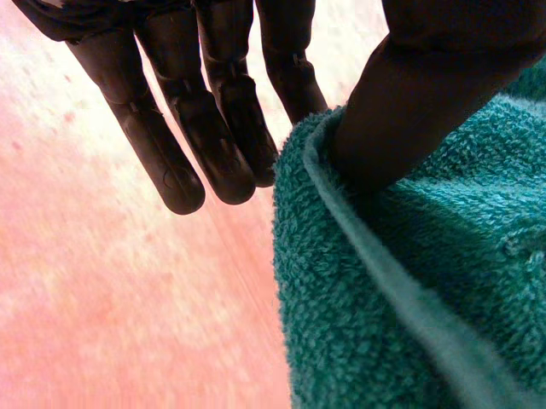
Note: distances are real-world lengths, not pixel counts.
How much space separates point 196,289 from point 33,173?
1.191 feet

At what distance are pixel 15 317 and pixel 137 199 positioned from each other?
0.271m

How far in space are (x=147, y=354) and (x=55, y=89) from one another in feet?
1.761

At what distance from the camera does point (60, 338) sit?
1.801ft

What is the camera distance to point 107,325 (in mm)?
575

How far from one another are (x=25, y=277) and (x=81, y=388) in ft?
0.680

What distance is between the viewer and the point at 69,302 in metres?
0.566

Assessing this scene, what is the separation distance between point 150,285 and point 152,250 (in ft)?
0.212

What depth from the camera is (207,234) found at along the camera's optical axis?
0.671 metres

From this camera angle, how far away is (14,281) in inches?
21.66

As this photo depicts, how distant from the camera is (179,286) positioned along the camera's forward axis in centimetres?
62.8

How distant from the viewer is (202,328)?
0.621 metres

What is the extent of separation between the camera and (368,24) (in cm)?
97.6

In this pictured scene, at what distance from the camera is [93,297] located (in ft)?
1.900

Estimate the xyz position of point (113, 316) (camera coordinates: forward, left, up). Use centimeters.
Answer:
(58.1, 28.1, -19.1)

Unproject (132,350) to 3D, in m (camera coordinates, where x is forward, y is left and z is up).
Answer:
(0.576, 0.245, -0.249)

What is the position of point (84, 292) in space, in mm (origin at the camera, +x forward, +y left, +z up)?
(576, 329, -148)

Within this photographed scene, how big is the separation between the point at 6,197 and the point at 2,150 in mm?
89
